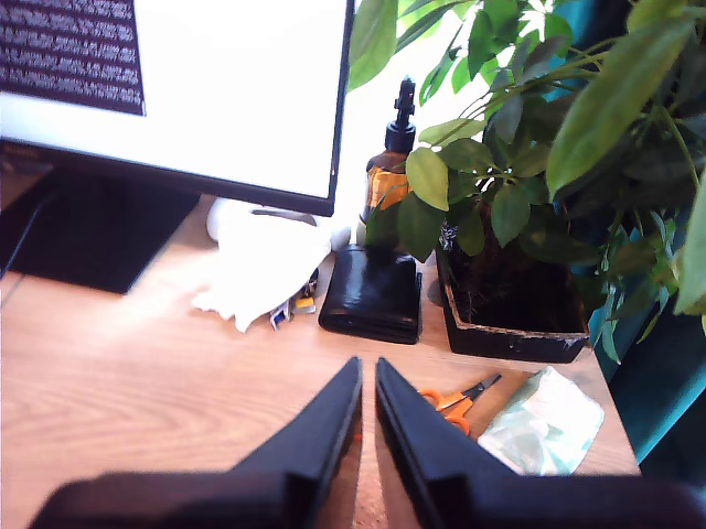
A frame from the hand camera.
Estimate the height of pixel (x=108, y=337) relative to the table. Its height is 0.000 meters.
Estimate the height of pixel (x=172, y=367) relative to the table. Its height is 0.000 meters.
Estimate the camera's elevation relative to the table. The camera is at 0.359 meters.
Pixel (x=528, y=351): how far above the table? Its height is 0.018 meters.
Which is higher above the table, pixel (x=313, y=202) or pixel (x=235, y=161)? Pixel (x=235, y=161) is higher.
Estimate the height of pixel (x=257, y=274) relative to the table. It's 0.031 meters up.
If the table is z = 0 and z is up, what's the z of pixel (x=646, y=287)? It's 0.121 meters up.
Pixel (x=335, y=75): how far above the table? Its height is 0.225 meters.
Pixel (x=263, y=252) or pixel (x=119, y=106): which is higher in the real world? Pixel (x=119, y=106) is higher.
